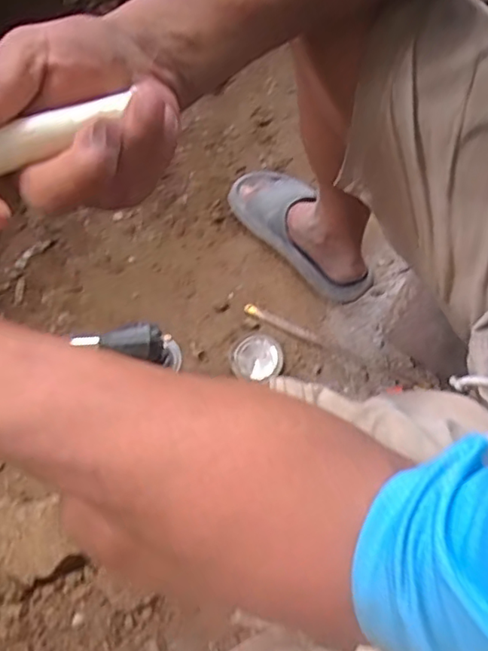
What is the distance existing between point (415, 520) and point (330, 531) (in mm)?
36

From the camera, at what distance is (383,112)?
17.18 inches

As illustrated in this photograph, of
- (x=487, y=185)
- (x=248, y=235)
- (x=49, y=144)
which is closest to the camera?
(x=49, y=144)

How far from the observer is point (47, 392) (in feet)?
0.822

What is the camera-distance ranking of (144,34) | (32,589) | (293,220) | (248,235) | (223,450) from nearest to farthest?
(223,450) → (144,34) → (32,589) → (293,220) → (248,235)

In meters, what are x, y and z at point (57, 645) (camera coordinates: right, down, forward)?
(-0.219, 0.379, 0.690)

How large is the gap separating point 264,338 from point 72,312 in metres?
0.306

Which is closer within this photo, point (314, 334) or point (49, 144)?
point (49, 144)

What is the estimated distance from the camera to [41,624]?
703 millimetres

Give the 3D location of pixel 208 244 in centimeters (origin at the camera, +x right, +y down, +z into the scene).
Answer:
(-5.8, -13.4, 94.6)

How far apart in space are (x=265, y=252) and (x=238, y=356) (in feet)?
0.609

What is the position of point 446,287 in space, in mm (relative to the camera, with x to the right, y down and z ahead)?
(189, -36, 518)

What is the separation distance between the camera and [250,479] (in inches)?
9.20

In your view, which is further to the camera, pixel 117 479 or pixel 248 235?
pixel 248 235

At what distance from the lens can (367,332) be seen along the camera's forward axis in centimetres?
83.5

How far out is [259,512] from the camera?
229 mm

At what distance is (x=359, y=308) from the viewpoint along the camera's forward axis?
84.8 centimetres

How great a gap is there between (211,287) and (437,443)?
1.923 feet

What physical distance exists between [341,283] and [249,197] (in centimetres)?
21.3

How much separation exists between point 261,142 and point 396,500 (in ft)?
2.958

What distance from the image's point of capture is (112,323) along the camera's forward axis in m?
0.890

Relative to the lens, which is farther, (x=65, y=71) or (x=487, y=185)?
(x=487, y=185)

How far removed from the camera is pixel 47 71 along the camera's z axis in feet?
0.899
